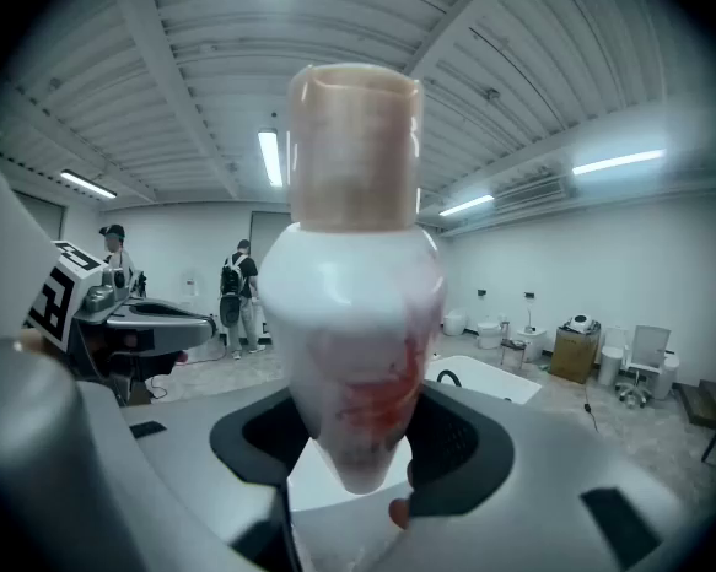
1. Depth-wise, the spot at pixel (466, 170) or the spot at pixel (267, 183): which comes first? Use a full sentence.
Depth-wise, of the spot at pixel (466, 170) and the spot at pixel (267, 183), the nearer is the spot at pixel (466, 170).
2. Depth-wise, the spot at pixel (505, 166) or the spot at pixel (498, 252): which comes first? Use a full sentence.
Depth-wise, of the spot at pixel (505, 166) and the spot at pixel (498, 252), the nearer is the spot at pixel (505, 166).
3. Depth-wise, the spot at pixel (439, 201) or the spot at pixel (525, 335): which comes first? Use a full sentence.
Depth-wise, of the spot at pixel (439, 201) and the spot at pixel (525, 335), the nearer is the spot at pixel (525, 335).
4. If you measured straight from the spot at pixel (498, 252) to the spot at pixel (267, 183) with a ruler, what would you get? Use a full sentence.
The distance separating the spot at pixel (498, 252) and the spot at pixel (267, 183) is roughly 4.84m.
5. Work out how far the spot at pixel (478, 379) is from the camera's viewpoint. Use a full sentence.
The z-distance from the camera to the spot at pixel (478, 379) is 1.22m.
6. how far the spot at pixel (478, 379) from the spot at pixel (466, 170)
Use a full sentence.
Taking depth into account, the spot at pixel (478, 379) and the spot at pixel (466, 170) are 2.81m apart.
